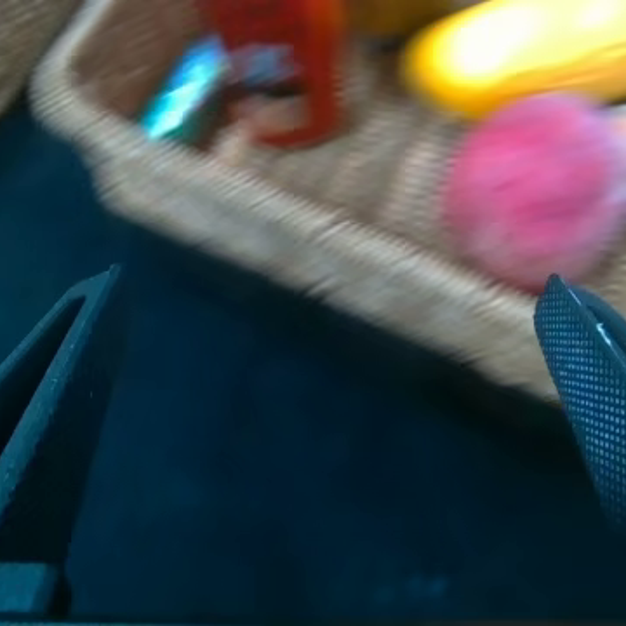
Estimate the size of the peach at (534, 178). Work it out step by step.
Physical size ~ 6.5 cm
Endpoints: (489, 117), (595, 262)
Apparent size = sqrt((595 - 489)**2 + (262 - 117)**2) = 180 px
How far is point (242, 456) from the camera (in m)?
0.238
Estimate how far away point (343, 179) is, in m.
0.270
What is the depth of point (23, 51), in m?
0.302
